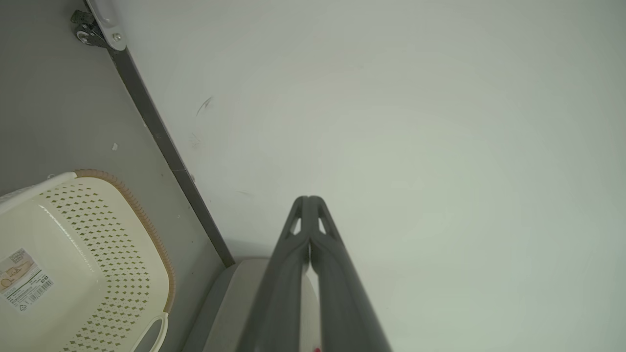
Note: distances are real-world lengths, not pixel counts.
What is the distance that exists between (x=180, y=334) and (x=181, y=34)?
0.670 metres

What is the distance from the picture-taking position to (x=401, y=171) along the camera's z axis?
52.7 centimetres

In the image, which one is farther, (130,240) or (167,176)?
(167,176)

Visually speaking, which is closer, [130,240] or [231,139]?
[130,240]

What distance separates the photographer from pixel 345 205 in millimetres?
592

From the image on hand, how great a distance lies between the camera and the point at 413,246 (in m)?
0.627

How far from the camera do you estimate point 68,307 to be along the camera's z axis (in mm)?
384

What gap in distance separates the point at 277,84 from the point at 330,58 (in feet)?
0.380

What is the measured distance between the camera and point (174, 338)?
55.2cm

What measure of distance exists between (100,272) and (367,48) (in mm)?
629

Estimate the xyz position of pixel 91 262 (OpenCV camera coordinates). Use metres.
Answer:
(-0.394, 0.161, 0.411)

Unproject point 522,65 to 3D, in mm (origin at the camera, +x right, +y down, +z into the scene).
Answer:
(363, -186, 402)

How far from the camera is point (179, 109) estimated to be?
536 millimetres

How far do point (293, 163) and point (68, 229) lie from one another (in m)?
0.415

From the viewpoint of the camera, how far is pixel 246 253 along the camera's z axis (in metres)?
0.727

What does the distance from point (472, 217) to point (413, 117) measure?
291 mm

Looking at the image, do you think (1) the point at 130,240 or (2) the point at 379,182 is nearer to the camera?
(1) the point at 130,240

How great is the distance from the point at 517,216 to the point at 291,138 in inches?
21.58

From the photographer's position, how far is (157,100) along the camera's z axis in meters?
0.530

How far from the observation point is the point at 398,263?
664 millimetres

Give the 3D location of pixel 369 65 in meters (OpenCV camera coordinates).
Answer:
(0.104, -0.197, 0.443)
